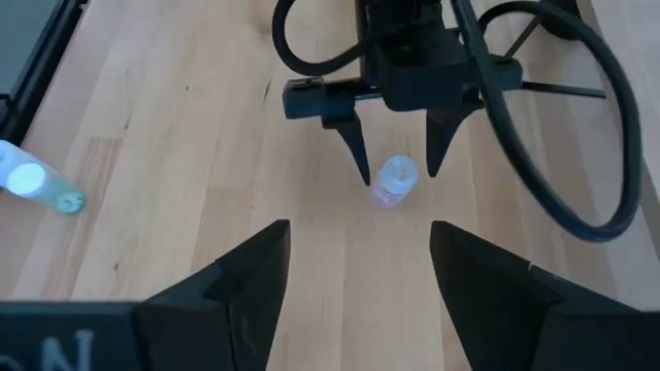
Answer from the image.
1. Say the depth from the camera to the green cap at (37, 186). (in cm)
about 25.6 centimeters
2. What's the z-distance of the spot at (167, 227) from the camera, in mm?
about 313 millimeters
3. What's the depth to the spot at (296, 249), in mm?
about 319 millimeters
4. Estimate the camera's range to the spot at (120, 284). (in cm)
about 29.0 centimeters
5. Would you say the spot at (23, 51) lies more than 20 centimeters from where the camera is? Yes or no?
yes
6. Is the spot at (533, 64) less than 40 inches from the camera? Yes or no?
yes
